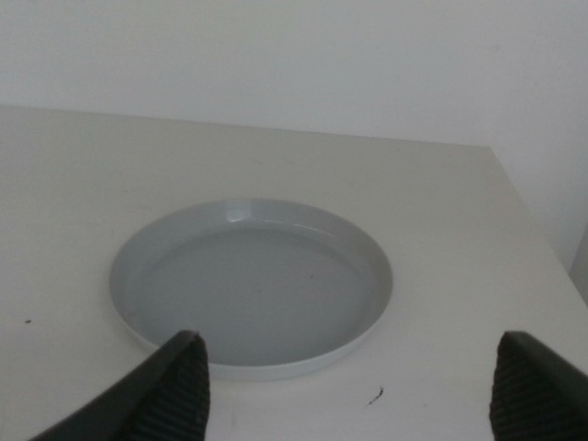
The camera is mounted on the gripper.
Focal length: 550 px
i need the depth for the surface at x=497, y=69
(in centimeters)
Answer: Somewhere near 59.7 centimeters.
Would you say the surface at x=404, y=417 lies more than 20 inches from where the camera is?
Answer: nope
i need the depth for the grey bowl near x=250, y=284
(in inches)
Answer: 15.5 inches, roughly.
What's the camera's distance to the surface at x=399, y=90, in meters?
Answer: The camera is 0.615 meters from the surface at x=399, y=90.
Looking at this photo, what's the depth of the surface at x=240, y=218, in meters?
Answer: Roughly 0.457 meters.
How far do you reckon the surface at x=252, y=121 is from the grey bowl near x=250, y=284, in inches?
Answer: Roughly 11.7 inches.
